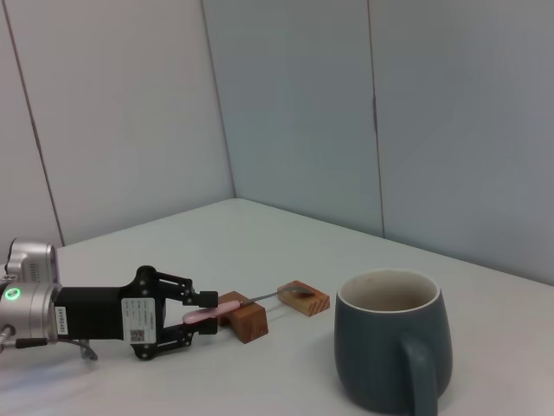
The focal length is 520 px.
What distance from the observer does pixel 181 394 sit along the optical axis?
46.0 cm

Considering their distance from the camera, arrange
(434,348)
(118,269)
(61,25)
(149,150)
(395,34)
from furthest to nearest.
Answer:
(149,150) → (61,25) → (118,269) → (395,34) → (434,348)

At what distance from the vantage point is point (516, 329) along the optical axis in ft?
1.641

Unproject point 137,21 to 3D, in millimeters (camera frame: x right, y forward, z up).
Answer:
(-257, 932, 331)

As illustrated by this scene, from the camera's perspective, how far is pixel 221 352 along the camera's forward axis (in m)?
0.519

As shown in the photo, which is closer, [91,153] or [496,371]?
[496,371]

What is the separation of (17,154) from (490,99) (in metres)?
0.722

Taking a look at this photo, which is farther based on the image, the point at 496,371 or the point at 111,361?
the point at 111,361

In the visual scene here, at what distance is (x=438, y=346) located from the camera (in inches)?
15.22

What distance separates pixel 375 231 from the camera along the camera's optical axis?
780 mm

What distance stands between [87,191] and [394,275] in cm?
66.7

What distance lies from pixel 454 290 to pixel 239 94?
21.99 inches

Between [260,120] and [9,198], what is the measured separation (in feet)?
1.443

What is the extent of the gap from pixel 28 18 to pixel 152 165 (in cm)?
31.1

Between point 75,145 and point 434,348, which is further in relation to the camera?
point 75,145

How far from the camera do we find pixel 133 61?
0.941 metres

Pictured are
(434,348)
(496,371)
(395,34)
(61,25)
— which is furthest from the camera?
(61,25)

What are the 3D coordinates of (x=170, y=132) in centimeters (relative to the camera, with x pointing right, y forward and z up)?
(-21.4, 100.2, 14.6)

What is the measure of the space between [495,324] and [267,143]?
543mm

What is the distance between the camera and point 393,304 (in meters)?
0.444

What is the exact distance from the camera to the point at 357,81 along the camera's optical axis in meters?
0.723

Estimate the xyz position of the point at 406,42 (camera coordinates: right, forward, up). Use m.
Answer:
(0.149, 0.640, 0.202)

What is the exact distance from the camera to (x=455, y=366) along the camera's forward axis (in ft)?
1.498
